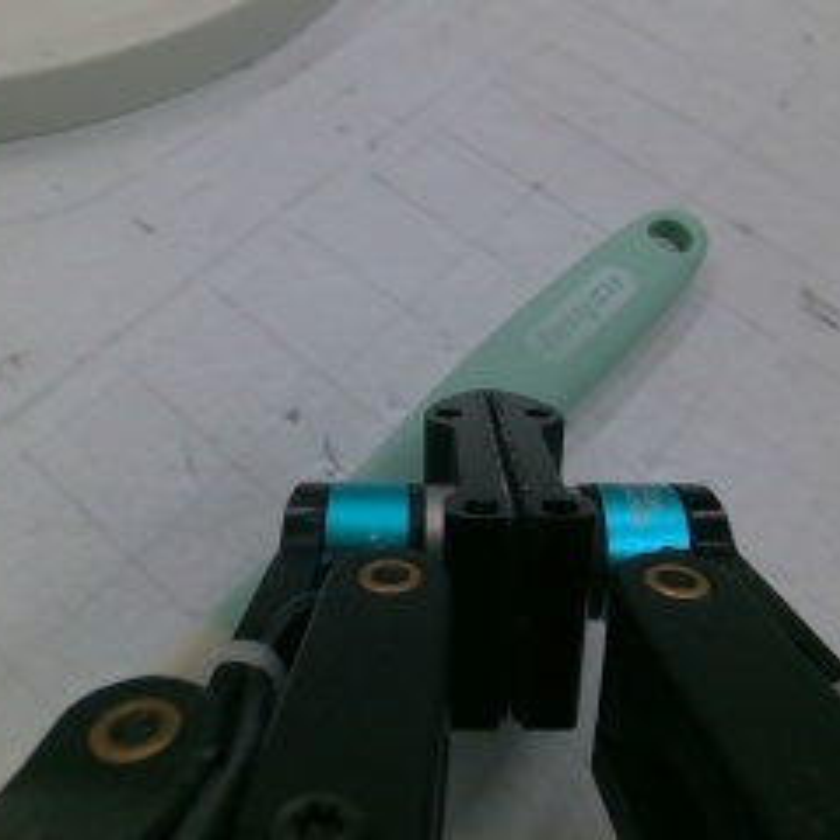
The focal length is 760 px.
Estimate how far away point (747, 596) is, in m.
0.066
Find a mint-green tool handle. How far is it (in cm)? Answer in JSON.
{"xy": [579, 323], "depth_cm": 12.3}
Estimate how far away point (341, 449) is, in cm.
11.6
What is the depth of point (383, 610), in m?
0.065
